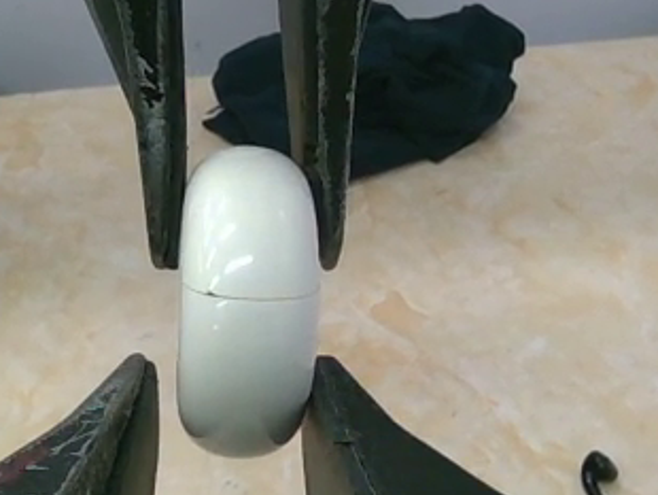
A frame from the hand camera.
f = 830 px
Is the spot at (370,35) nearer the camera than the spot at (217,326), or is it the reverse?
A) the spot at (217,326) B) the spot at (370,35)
A)
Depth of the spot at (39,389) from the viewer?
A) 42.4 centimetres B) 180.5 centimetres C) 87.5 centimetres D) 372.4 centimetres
A)
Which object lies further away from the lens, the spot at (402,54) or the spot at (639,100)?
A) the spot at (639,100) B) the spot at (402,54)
A)
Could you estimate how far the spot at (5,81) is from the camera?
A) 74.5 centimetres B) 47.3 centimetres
A)
